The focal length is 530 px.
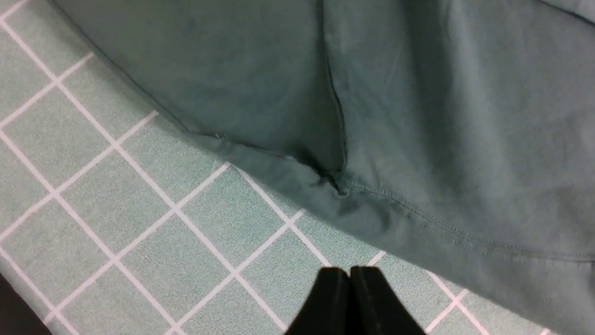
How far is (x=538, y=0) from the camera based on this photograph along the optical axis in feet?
1.05

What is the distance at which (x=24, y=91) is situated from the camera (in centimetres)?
30.4

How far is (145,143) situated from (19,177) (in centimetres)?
6.7

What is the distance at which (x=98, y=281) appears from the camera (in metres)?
0.29

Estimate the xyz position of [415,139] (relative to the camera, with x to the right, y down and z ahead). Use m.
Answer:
(0.068, -0.016, 0.303)

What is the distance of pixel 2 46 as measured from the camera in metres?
0.31

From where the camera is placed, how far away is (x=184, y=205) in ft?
0.98

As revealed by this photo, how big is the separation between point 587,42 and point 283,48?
7.33 inches

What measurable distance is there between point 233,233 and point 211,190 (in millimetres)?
27

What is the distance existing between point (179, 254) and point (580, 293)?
0.23m

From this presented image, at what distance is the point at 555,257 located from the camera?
0.977 ft

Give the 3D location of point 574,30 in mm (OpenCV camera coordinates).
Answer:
(171, -85, 320)

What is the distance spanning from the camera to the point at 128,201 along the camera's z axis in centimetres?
29.8

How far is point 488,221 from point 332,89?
116 millimetres

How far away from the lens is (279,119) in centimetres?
30.4

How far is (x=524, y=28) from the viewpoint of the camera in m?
0.32

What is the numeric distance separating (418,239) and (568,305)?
3.72 inches

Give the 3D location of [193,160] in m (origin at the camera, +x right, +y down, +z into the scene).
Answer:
(-0.058, -0.004, 0.302)
